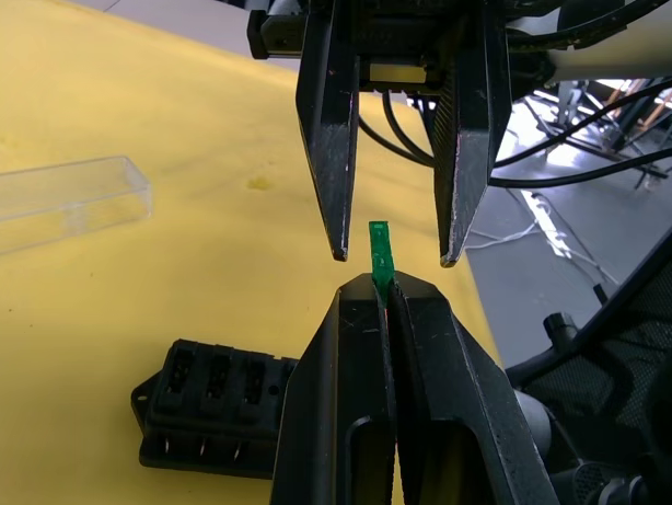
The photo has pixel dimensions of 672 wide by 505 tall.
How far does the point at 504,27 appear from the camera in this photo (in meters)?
0.116

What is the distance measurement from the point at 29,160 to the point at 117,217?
0.268 feet

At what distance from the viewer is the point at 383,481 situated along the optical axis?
0.060m

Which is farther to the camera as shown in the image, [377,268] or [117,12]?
[117,12]

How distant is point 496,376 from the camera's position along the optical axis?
67mm

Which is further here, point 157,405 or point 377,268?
point 157,405

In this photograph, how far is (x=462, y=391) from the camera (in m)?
0.061

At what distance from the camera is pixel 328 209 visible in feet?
0.342

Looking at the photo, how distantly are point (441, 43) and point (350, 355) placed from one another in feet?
0.348

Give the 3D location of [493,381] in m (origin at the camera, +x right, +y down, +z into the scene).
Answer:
(0.024, 0.020, 0.066)

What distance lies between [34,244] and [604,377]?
657 mm

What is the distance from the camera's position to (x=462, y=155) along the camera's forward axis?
0.344 ft

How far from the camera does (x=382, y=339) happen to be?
68 millimetres

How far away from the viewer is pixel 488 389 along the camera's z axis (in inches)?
2.52

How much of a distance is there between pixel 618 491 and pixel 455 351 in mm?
337

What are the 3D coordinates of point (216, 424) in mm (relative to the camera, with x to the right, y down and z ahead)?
(-46, 65, 164)

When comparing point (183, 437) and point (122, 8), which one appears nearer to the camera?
point (183, 437)
